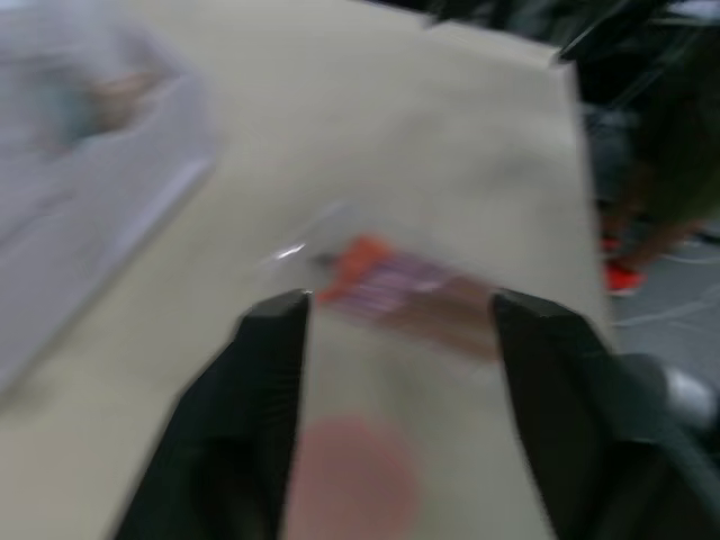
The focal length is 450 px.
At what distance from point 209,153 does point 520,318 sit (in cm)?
25.0

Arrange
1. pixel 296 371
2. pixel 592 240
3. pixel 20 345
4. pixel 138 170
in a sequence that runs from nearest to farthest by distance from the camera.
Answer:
pixel 296 371, pixel 20 345, pixel 138 170, pixel 592 240

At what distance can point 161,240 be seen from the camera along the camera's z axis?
10.22 inches

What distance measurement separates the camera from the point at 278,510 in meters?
0.066

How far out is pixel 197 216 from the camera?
28.3 centimetres

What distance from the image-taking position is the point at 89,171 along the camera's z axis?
18.9 centimetres

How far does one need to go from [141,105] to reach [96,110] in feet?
0.080

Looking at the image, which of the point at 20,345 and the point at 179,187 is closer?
the point at 20,345

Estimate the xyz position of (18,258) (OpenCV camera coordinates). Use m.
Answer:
(-0.123, -0.003, 0.158)

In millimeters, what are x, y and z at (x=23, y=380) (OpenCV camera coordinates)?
(-138, 47, 180)

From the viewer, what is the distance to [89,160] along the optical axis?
188 mm

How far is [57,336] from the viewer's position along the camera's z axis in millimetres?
193

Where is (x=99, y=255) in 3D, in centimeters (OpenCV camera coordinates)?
(-12.2, -0.5, 20.7)

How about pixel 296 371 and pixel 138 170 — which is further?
pixel 138 170

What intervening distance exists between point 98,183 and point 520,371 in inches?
7.67

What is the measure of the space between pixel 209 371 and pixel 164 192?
212 mm

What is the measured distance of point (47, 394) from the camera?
0.189 meters

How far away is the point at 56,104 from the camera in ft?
0.657

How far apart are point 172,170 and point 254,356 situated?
0.717 ft

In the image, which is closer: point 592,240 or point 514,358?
point 514,358

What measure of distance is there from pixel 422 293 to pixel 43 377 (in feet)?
0.597

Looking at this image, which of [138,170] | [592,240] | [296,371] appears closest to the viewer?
[296,371]

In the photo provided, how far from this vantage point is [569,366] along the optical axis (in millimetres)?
64
